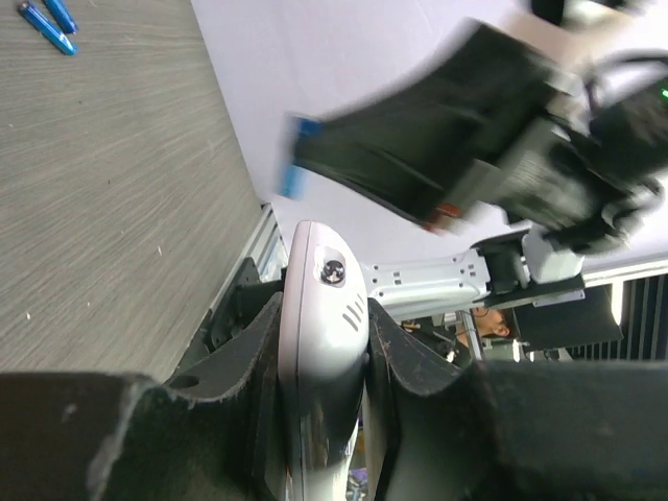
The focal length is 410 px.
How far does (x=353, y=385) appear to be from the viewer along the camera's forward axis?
8.8 cm

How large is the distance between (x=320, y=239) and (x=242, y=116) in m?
0.68

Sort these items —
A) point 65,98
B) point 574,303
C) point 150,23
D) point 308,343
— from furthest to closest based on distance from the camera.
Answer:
point 574,303
point 150,23
point 65,98
point 308,343

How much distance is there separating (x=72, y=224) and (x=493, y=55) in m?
0.29

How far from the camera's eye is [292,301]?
3.33 inches

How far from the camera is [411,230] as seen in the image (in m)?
0.83

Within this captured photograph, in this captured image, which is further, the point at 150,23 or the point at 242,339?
the point at 150,23

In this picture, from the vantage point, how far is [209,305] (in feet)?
1.57

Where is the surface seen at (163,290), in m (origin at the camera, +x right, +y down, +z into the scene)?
(-0.165, 0.036, 0.392)

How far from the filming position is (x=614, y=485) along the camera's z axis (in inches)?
1.12

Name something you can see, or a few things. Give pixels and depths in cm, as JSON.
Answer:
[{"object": "remote control", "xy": [318, 313], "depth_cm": 8.3}]

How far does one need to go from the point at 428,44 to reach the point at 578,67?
52.0 centimetres

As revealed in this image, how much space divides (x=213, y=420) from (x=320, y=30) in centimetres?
70.9

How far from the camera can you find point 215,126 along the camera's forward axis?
2.003 feet

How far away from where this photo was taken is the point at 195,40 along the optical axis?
1.973 ft

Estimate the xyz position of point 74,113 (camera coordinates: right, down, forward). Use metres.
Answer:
(-0.206, -0.110, 0.320)

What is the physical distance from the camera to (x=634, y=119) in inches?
8.66

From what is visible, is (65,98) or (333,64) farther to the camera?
(333,64)
